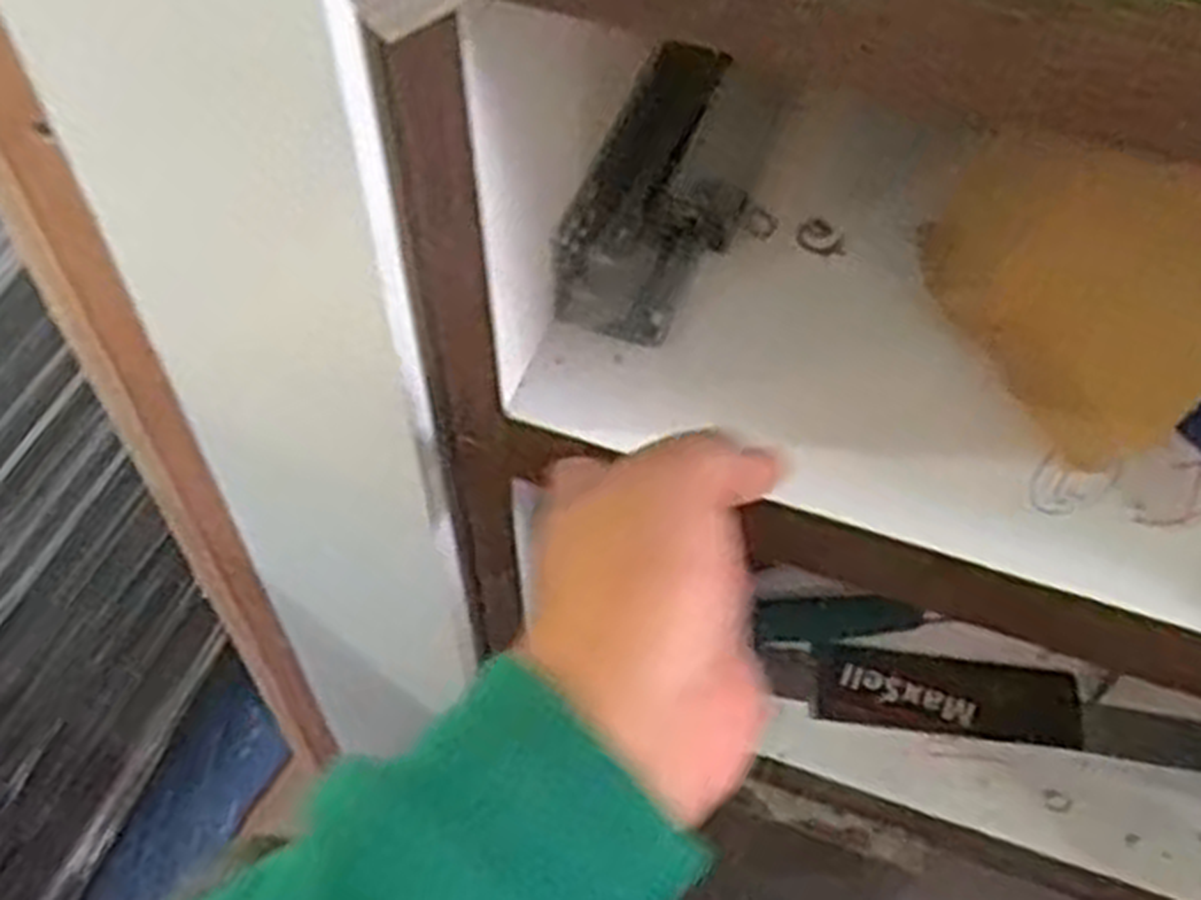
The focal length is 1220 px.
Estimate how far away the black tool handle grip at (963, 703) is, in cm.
61.9
